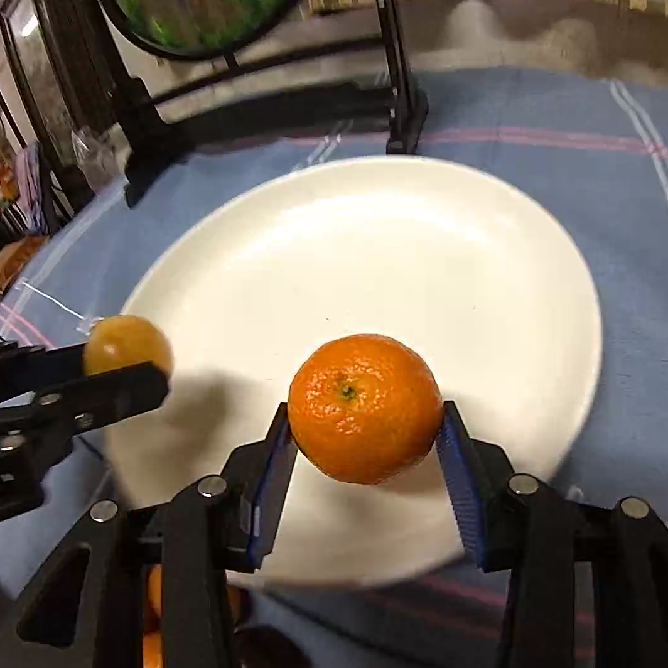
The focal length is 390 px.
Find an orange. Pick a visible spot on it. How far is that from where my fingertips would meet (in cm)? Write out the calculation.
Where the fingertips would meet: at (373, 420), depth ≈ 12.9 cm
Orange: at (362, 398), depth ≈ 9.6 cm
Ahead = object depth - fingertip depth = 9.6 - 12.9 = -3.3 cm
Right of the fingertips ≈ -0.3 cm
Down from the fingertips ≈ -1.5 cm
Distance = √(ahead² + right² + down²) = √((-3.3)² + (-0.3)² + (-1.5)²) = 3.6 cm
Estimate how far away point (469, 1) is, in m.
0.653
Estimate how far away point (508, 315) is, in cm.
17.5
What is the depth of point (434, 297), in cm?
19.6
